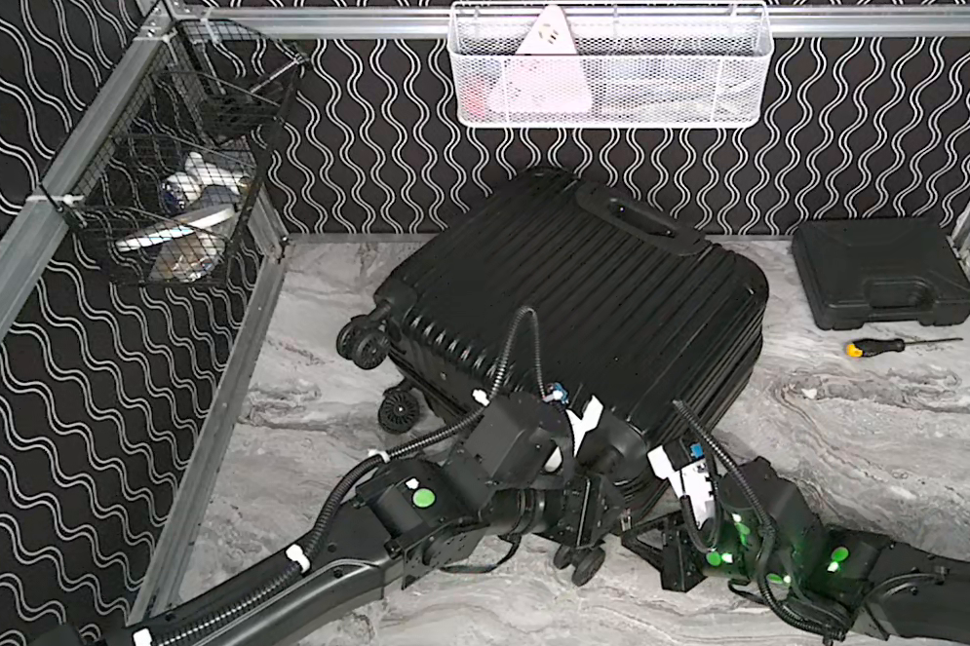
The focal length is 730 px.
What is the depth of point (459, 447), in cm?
58.6
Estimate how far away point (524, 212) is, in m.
0.969
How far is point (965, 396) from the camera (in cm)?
103.9
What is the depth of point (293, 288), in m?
1.164
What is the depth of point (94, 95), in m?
0.817
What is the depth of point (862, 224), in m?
1.235
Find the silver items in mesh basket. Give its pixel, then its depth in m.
(195, 202), 0.868 m
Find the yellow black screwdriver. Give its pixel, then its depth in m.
(854, 348), 1.064 m
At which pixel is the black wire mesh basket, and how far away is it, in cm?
(158, 194), 85.9 cm
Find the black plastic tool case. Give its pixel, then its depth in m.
(850, 272), 1.116 m
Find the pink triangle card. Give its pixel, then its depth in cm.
(546, 75), 87.5 cm
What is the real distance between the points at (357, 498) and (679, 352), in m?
0.397
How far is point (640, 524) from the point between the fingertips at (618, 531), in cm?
4.0
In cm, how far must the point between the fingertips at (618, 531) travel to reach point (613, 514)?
8.2
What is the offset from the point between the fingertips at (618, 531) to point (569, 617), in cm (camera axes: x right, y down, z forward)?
-5.4, 11.4, 4.8
